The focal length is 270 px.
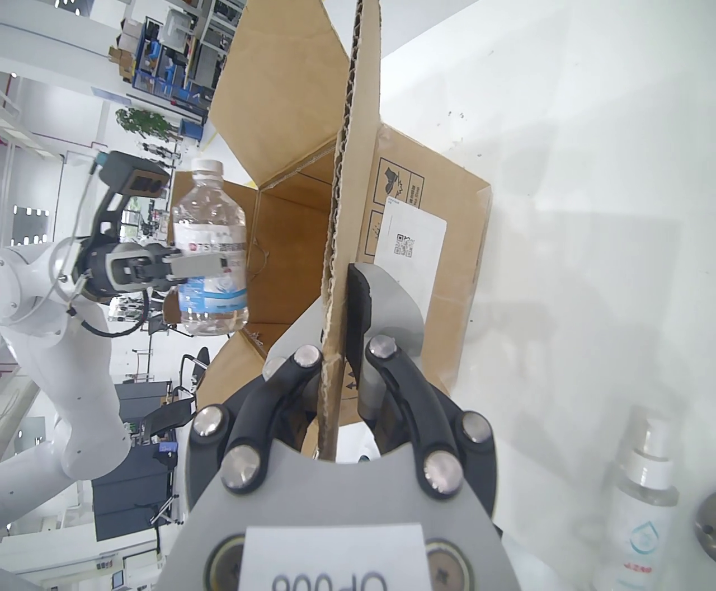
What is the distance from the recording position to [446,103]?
34.2 centimetres

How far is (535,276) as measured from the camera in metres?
0.247

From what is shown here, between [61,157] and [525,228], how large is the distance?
8.139 metres

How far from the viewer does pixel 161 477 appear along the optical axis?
4579 millimetres

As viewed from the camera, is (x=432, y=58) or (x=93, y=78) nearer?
(x=432, y=58)

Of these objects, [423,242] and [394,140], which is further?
[423,242]

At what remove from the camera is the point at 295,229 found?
1.570ft

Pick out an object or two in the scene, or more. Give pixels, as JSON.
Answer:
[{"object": "sprayer", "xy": [637, 503]}]

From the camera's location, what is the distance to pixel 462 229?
0.242 metres

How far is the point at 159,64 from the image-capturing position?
12.983 ft

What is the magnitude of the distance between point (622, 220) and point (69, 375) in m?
0.628

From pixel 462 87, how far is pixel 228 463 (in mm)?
431

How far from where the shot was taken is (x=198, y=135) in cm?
544.0

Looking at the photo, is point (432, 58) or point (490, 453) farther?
point (432, 58)

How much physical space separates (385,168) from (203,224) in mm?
212

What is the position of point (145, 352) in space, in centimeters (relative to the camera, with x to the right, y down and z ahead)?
(-404.6, 131.0, 528.6)

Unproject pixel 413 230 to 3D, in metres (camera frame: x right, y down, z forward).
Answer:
(0.049, -0.042, 0.201)

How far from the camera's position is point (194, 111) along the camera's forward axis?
4.848 meters
